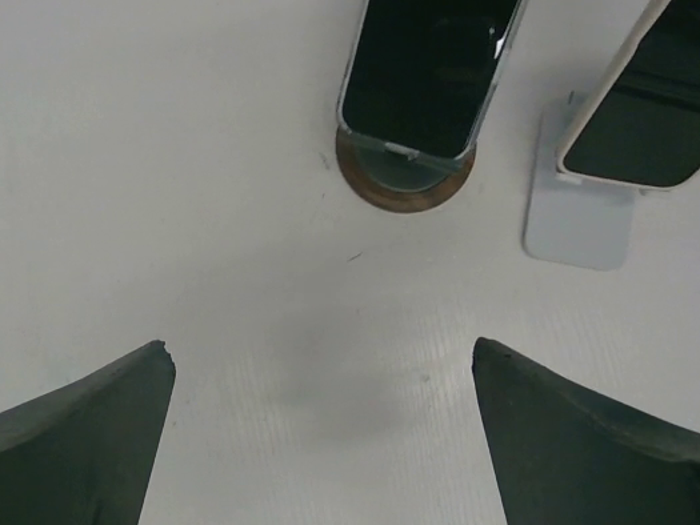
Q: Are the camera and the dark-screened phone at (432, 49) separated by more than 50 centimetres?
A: no
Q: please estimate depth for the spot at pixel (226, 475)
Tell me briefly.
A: About 32.2 centimetres.
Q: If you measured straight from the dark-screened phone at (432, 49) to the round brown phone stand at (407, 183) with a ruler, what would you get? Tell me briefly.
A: Around 9.8 centimetres, point to point.
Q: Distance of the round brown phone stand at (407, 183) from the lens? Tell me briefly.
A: Estimated at 34.3 centimetres.
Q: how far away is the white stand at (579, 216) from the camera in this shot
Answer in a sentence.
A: The camera is 34.6 centimetres from the white stand at (579, 216).
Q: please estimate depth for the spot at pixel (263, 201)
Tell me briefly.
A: Roughly 34.9 centimetres.
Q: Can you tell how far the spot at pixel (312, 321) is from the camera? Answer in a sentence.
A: It's about 33.8 centimetres away.
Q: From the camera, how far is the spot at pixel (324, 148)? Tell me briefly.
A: 35.5 centimetres from the camera.
